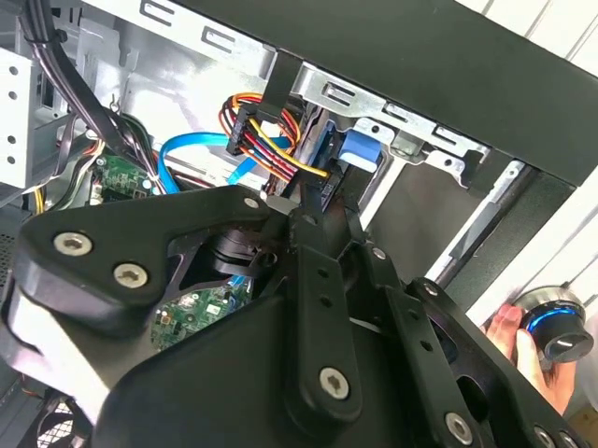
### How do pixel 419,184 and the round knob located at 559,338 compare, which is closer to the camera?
pixel 419,184

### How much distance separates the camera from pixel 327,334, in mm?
72 mm

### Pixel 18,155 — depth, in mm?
162 mm

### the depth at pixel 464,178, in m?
0.160 m

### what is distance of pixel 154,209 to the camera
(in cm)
8.7 cm

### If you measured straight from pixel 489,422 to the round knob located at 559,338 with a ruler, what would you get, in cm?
35.3 cm

